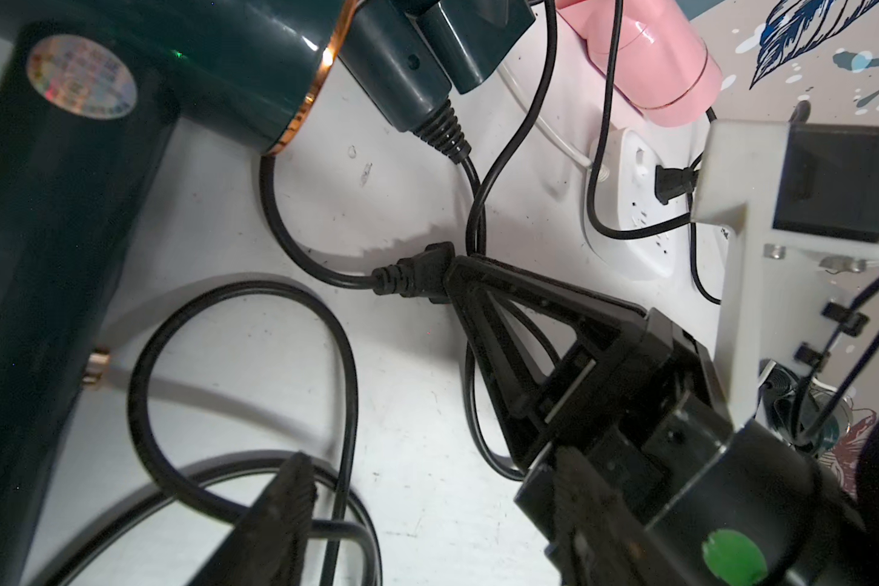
Prompt: Moving your eyes downward from the top of the picture, which do you hit first: the power strip seen at x=626, y=203 or the pink blow dryer seen at x=667, y=77?
Response: The pink blow dryer

Prompt: For an observer way out past the small black plug seen at x=412, y=279 and the power strip seen at x=626, y=203, facing the camera, which would be the foreground object, the power strip seen at x=626, y=203 or the small black plug seen at x=412, y=279?
Response: The power strip

Prompt: If this photo were placed immediately to the left of another photo, would the power strip seen at x=626, y=203 be closer to the join than to this photo's outer edge?
Response: Yes

Prompt: If the pink blow dryer seen at x=667, y=77 were pushed to the left in the image, would it end up nearer the photo's centre?
Response: Yes

Prompt: Which sideways nudge to the pink blow dryer seen at x=667, y=77 is the risky one with the small black plug seen at x=412, y=279 nearby, left or right from the camera's view?
Response: Left

